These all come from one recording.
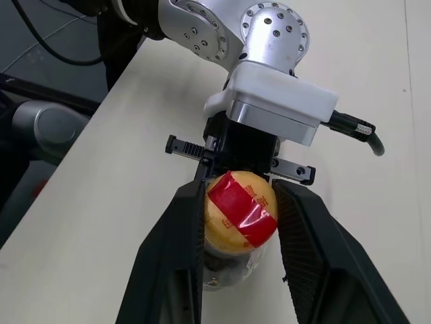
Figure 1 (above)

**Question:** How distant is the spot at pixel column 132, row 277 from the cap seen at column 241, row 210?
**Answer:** 3.8 centimetres.

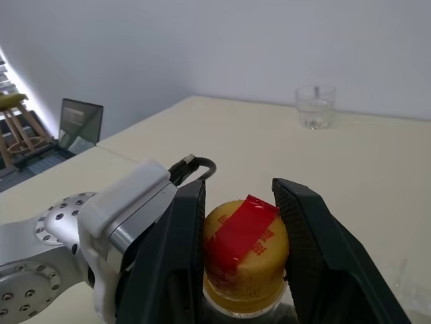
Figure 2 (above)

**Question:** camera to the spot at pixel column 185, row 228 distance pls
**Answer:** 6.5 centimetres.

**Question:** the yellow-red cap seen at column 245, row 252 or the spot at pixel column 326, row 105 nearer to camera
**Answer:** The yellow-red cap seen at column 245, row 252.

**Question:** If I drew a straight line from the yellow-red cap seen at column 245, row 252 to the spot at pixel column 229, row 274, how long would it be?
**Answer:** 0.8 centimetres.

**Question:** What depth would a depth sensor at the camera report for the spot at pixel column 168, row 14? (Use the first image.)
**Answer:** 21.7 centimetres.

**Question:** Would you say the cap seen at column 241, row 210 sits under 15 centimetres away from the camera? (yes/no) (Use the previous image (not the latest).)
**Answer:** Yes.

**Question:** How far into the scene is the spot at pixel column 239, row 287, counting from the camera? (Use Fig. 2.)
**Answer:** 7.9 centimetres.

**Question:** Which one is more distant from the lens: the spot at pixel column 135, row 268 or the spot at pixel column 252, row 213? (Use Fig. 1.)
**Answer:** The spot at pixel column 252, row 213.

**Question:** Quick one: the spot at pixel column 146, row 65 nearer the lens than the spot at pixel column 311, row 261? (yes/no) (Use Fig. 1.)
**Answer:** No.

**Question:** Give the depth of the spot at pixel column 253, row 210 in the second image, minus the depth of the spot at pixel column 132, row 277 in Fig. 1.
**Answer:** 2.5 centimetres.

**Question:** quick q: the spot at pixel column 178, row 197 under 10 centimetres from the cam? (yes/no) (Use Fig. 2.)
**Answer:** Yes.

